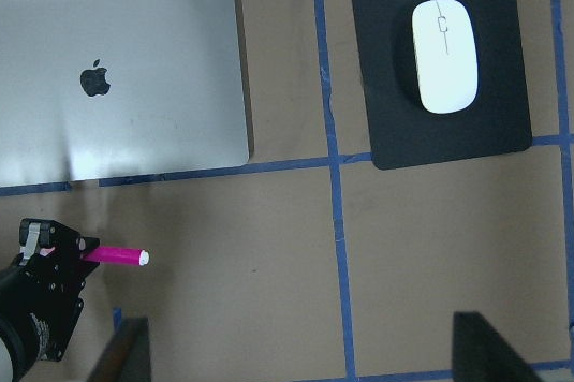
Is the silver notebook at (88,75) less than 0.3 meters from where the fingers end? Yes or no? No.
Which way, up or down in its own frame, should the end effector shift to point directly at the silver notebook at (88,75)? Up.
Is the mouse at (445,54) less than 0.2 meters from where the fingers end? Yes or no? No.
